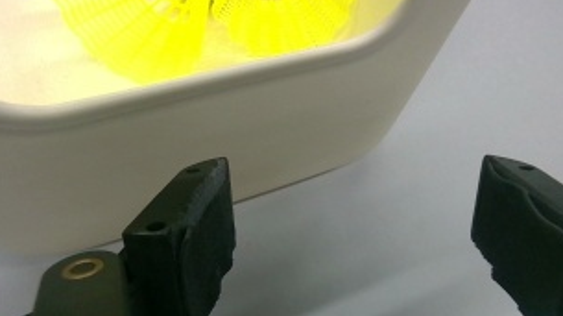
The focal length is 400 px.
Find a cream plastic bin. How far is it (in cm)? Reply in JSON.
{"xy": [63, 141], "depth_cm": 8.6}
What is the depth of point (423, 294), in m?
0.16
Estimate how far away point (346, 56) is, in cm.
9.9
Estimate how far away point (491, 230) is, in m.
0.10
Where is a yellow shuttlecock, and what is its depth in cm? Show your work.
Pixel: (285, 15)
Edges: (215, 17), (349, 17)
Size in the image = 349 - 215 = 134 px
Actual size ~ 6.6 cm
Distance from the camera = focal length * actual size / size in the image = 400 * 6.6 / 134 = 19.7 cm
